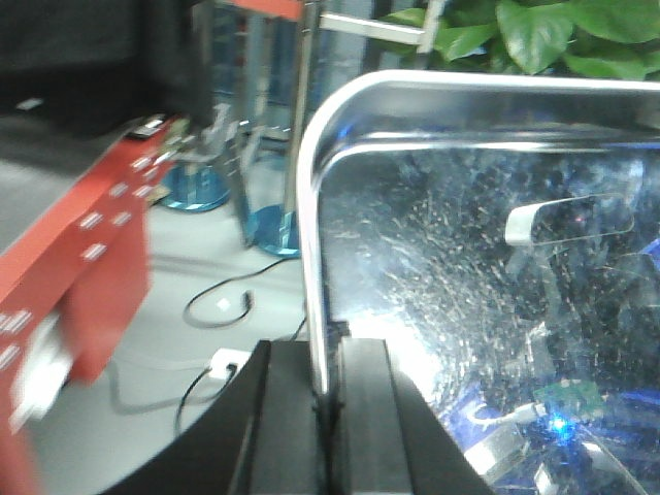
Which is more close to camera, the surface at column 212, row 104 or the surface at column 497, row 460? surface at column 497, row 460
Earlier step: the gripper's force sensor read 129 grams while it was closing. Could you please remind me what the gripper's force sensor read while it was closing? The force sensor read 129 grams while the gripper was closing.
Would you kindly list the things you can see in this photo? I can see a dark gripper, a clear container with a pale rim and some small items in it, green leaves, a red structure, metal posts, round blue bases and cables on a grey floor.
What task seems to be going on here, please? The gripper seems to be working at the rim of a clear container, perhaps to grasp it or something inside, though the exact task isn't certain.
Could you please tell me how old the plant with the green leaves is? I'm sorry, but the plant's age can't be told from a photo.
depth of the spot at column 485, row 249
[inches] Digits only. 7.3
the depth at the surface at column 605, row 371 (inches)? Digits only. 7.3
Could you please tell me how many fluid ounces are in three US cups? There are 24 US fluid ounces in three US cups.
From the camera, how far is the surface at column 321, row 416 (inches)? Digits only. 3.5
